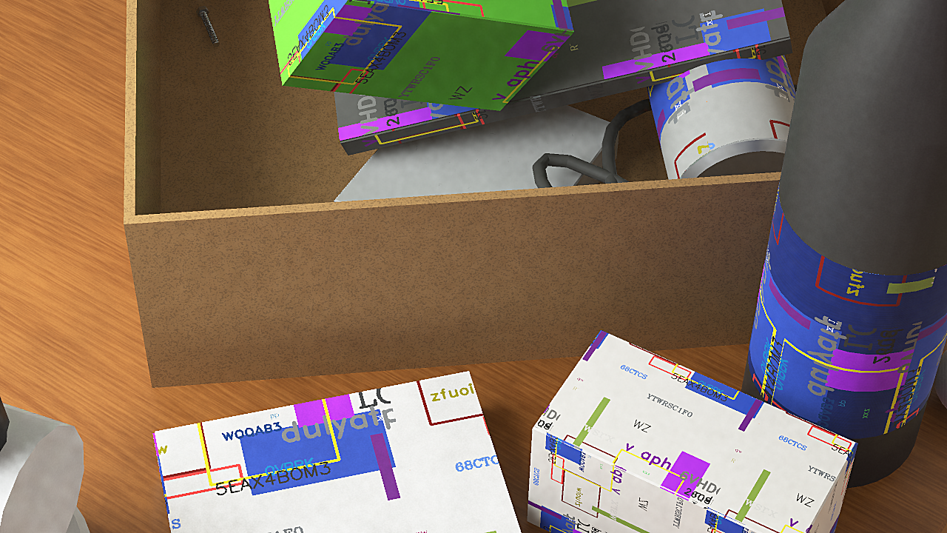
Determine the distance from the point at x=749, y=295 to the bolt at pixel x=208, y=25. 370 millimeters
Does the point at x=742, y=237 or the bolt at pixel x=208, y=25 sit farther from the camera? The bolt at pixel x=208, y=25
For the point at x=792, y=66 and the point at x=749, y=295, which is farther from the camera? The point at x=792, y=66
